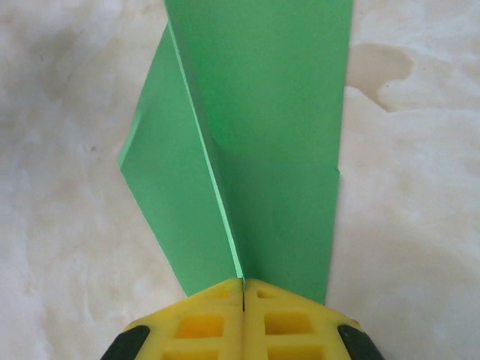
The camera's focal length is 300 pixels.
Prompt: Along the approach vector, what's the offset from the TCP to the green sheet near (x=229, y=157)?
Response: 1.7 inches or so.

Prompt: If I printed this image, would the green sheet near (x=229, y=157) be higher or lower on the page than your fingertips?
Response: The green sheet near (x=229, y=157) is higher in the image.

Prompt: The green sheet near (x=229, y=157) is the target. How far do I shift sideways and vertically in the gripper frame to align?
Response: The gripper should go 0.2 inches left and 1.2 inches up.

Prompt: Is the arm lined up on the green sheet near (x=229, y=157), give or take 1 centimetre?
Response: nope

